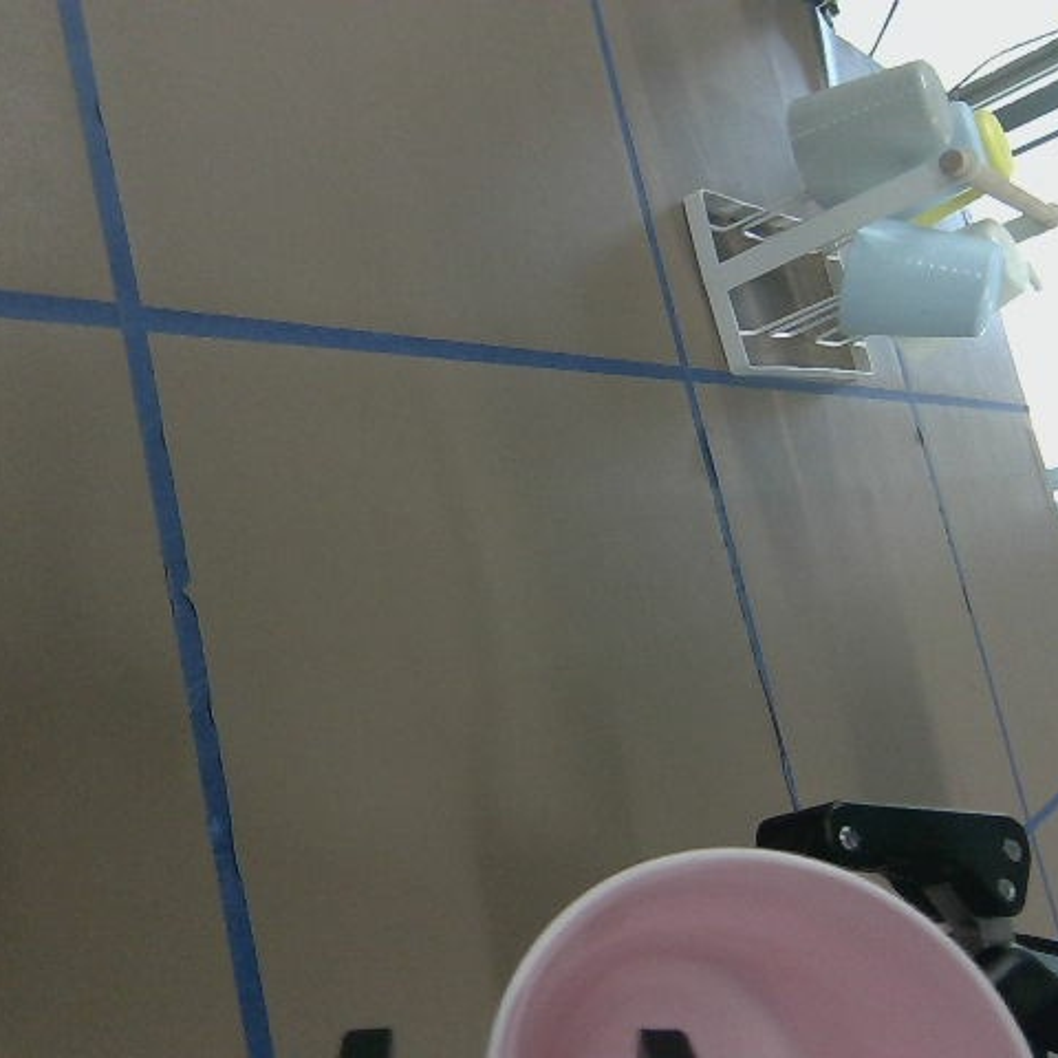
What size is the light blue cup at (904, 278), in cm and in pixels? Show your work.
Real size ≈ 10.4 cm
Endpoints: (845, 278), (1001, 278)
Size in the image = 1001 − 845 = 156 px
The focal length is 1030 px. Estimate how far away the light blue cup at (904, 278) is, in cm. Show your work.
Distance from the camera = focal length × real size / size in the image = 1030 × 10.4 / 156 = 68.7 cm
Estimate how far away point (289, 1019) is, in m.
0.351
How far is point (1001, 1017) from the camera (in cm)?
21.0
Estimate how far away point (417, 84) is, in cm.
53.1
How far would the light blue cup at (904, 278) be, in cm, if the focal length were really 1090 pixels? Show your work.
Distance from the camera = focal length × real size / size in the image = 1090 × 10.4 / 156 = 72.7 cm
